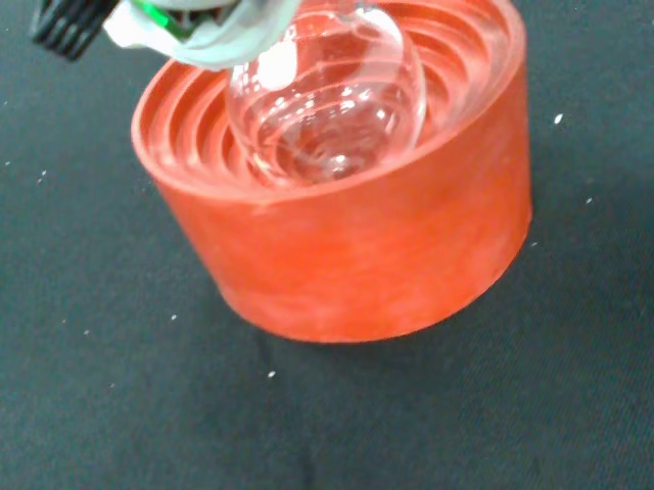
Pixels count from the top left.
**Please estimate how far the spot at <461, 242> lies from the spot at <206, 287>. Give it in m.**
Approx. 0.077 m

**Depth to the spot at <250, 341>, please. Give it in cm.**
Approx. 16.2 cm

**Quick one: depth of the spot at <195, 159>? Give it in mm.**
Approx. 152 mm

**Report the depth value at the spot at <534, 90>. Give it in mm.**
Approx. 202 mm

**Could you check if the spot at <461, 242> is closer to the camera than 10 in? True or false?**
True

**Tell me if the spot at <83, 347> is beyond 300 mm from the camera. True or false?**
False

